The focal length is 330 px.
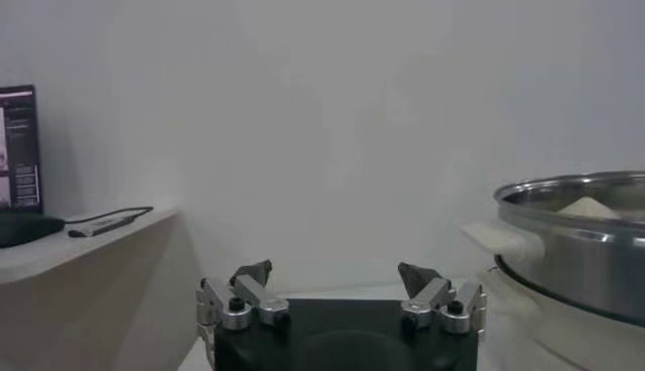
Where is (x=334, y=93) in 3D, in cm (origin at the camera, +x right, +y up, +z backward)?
(1.9, 18.2, -64.7)

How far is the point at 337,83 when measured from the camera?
0.645 metres

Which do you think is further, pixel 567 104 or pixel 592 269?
pixel 567 104

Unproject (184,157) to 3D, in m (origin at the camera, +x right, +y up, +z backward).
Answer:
(-0.285, 0.059, -0.676)

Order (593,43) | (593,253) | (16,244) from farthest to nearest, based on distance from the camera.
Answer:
(593,43), (16,244), (593,253)

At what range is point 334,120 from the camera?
65.3 cm

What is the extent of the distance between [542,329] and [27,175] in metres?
0.854

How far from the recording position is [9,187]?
631mm

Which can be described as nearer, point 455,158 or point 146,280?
point 455,158

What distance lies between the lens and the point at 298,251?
68.4 centimetres

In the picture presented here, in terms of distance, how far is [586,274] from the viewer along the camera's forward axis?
0.253 meters

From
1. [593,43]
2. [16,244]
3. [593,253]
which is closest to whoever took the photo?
[593,253]

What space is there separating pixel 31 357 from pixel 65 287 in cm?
18.5

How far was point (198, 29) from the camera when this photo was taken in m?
0.649

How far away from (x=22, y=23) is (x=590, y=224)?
38.66 inches

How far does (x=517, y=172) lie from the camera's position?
64.4 cm

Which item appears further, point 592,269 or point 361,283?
point 361,283

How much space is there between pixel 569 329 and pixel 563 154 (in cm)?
47.5

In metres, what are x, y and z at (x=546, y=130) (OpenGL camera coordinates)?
(0.428, 0.108, -0.632)

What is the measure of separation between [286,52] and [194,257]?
0.459 metres

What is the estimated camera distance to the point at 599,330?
25.3 centimetres

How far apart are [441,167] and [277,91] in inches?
14.04

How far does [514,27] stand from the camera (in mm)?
619
